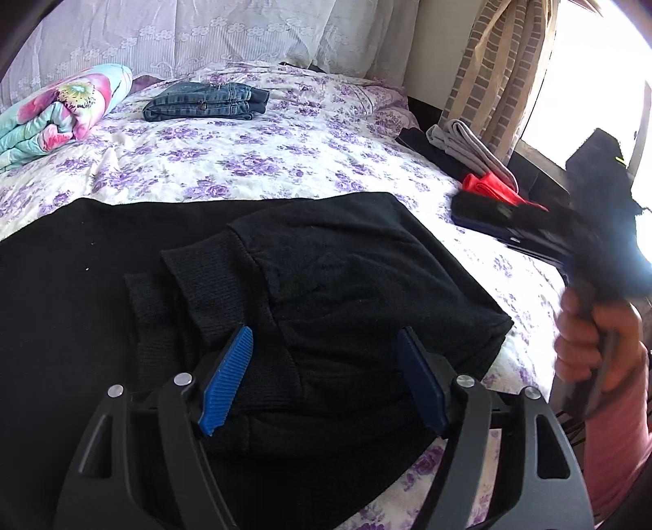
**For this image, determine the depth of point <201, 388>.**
2.5 in

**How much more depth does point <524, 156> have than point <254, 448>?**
23.3 in

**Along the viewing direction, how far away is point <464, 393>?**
2.3 in

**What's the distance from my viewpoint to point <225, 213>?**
6.7 in

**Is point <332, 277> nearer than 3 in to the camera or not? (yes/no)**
no

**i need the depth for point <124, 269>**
4.3 in

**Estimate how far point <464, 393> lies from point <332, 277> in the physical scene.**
4.0 in

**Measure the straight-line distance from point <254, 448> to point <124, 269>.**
4.6 in

